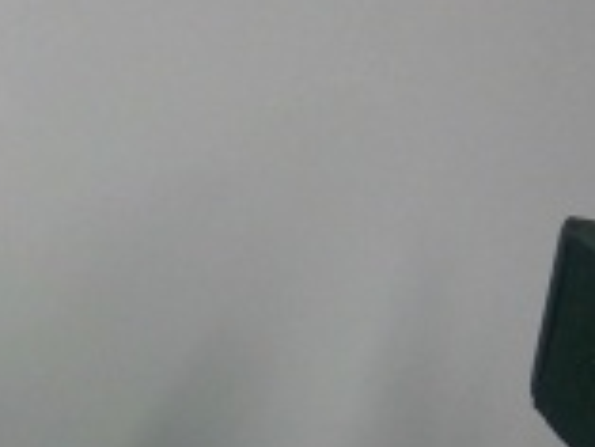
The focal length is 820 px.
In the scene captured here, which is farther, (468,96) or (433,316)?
(468,96)

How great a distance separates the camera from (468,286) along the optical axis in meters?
0.159

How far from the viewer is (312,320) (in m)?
0.151

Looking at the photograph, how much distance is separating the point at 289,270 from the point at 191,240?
0.020 m

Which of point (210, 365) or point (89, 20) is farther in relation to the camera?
point (89, 20)

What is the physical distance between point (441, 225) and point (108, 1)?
0.100 m

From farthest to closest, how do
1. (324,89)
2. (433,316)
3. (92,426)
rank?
1. (324,89)
2. (433,316)
3. (92,426)

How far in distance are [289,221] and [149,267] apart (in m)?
0.029

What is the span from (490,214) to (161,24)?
0.294 ft

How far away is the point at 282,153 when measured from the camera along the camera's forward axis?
0.578 ft

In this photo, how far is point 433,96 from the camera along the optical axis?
0.190m

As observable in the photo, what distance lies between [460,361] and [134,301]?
0.194ft

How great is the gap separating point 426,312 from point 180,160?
5.9cm

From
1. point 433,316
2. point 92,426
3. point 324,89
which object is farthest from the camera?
point 324,89

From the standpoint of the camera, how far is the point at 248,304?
5.96 inches

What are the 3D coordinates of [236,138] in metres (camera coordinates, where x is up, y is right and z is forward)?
(0.018, -0.014, 0.178)

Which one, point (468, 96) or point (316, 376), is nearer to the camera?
point (316, 376)

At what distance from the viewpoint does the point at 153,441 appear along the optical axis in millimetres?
133

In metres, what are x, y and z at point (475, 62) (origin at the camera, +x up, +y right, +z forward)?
(0.036, 0.039, 0.198)

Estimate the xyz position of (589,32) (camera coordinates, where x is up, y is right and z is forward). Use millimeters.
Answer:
(44, 66, 208)

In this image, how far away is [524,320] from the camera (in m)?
0.155

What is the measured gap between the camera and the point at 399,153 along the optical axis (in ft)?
0.586

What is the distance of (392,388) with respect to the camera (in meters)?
0.144
